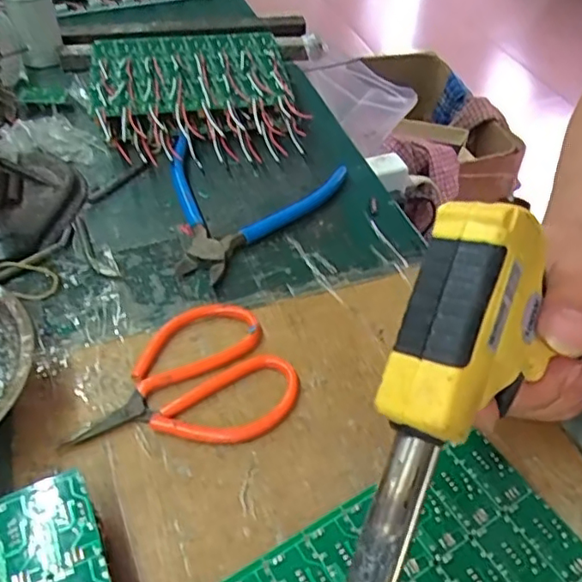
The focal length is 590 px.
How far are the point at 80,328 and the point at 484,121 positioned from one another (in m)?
0.871

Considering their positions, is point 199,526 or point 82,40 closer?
point 199,526

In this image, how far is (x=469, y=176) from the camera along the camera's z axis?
92.1cm

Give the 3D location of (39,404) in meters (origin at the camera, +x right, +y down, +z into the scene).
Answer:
(-0.127, 0.057, 0.297)

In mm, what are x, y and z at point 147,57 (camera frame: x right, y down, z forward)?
(-117, -190, 480)

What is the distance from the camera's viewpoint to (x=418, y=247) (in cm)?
38.4

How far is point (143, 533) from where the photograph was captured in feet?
0.844

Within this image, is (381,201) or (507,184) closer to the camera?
(381,201)

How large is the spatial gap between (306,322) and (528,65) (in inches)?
98.18

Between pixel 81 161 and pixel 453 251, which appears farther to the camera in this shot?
pixel 81 161

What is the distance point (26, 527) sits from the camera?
23.1cm

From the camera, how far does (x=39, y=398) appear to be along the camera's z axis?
301 mm

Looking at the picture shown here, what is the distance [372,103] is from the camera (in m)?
0.605

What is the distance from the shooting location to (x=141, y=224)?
400mm

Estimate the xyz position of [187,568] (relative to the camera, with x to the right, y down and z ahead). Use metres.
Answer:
(-0.044, 0.117, 0.248)

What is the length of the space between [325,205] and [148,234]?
12.2 cm

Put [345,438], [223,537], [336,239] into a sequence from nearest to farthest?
1. [223,537]
2. [345,438]
3. [336,239]

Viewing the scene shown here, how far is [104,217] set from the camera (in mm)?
402

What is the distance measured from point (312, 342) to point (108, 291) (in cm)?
12.8

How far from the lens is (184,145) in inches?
16.86

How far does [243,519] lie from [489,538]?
10.6 centimetres

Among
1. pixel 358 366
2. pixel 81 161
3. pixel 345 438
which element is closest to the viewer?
pixel 345 438
